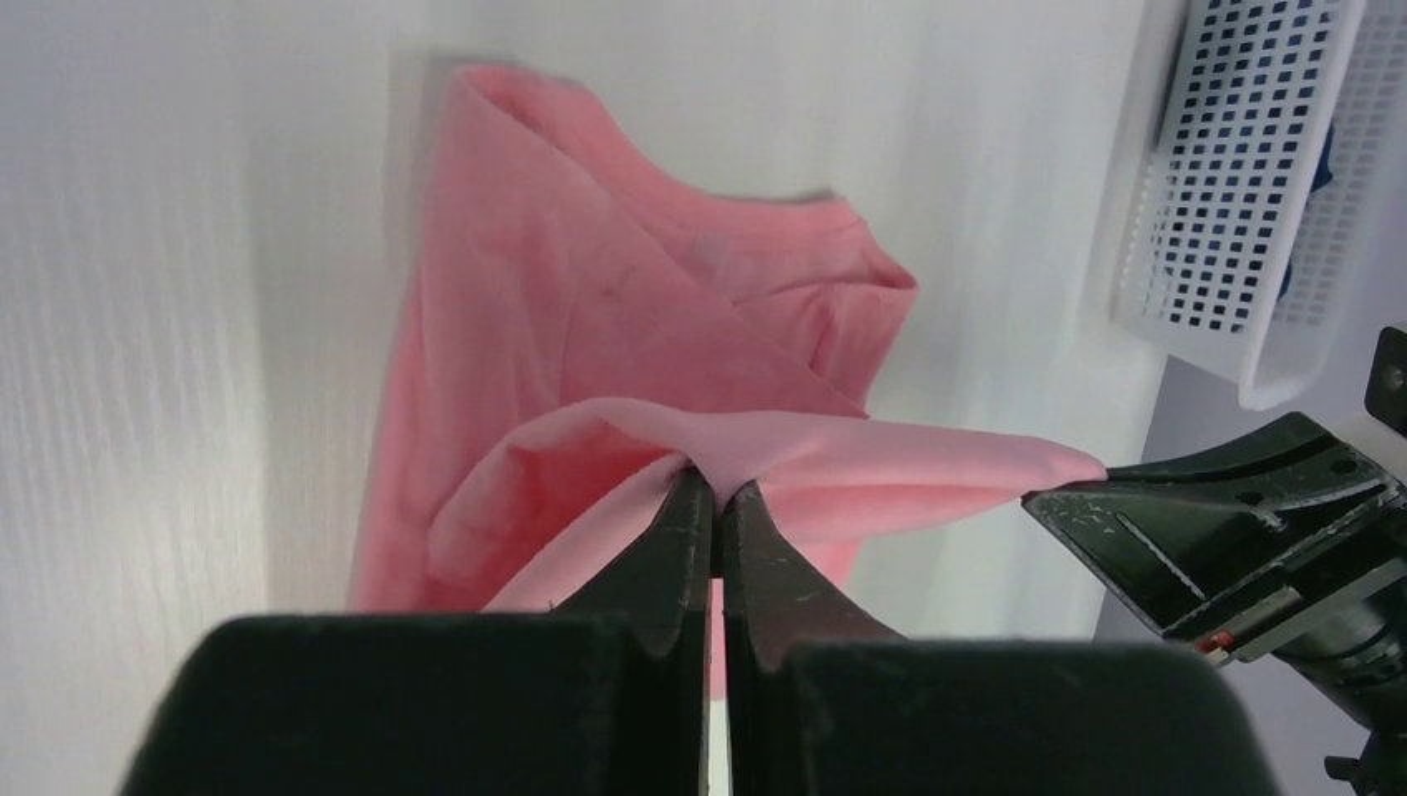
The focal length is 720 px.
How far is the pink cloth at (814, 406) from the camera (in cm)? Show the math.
True span ~ 26.3 cm
Edges: (400, 332), (1084, 455)
Span in pixels = sqrt((1084 - 400)**2 + (455 - 332)**2) = 695 px
Distance from the camera = focal length * true span / span in pixels = 720 * 26.3 / 695 = 27.2 cm
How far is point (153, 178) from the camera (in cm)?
17.8
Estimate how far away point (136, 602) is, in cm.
19.9
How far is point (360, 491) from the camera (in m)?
0.23
